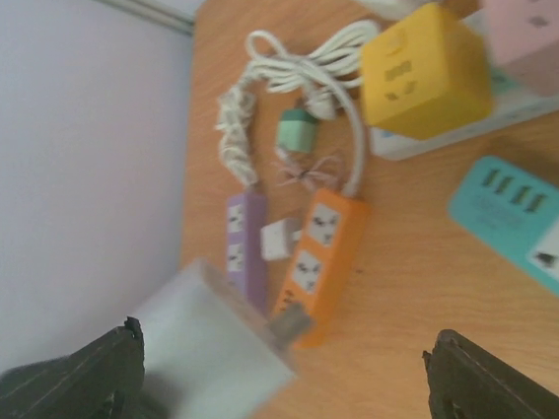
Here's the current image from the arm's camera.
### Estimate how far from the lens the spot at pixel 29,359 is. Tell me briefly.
Its depth is about 59.3 centimeters.

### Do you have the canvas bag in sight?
No.

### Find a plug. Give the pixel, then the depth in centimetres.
207,359, 11.8 centimeters

